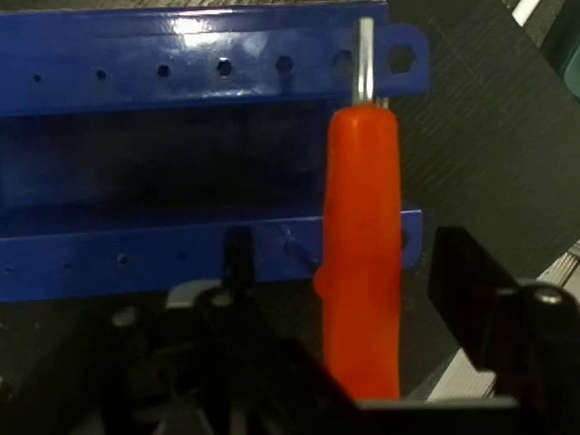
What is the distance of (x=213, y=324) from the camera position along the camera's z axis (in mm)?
110

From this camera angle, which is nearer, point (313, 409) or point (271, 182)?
point (313, 409)

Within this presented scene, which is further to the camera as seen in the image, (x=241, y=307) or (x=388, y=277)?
(x=388, y=277)

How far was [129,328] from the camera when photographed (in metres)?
0.109

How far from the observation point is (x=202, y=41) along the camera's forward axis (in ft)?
0.583

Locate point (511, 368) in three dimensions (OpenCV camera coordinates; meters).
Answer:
(0.047, 0.033, 0.131)

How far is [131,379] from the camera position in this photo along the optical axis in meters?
0.108

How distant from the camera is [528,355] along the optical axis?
10.5 centimetres

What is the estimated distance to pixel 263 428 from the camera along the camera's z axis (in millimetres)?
86

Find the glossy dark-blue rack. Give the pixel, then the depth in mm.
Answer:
(135, 66), 175 mm

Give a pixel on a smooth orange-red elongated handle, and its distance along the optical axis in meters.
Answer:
(362, 249), 0.165 meters

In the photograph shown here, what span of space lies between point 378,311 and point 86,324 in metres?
0.083

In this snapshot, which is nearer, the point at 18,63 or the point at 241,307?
the point at 241,307

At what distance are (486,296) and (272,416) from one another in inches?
2.99

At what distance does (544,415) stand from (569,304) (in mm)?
47

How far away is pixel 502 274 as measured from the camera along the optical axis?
5.55 inches

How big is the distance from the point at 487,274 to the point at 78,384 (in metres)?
0.096

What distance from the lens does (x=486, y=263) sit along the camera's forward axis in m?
0.147

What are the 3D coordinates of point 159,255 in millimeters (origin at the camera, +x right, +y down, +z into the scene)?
(-43, 13, 193)
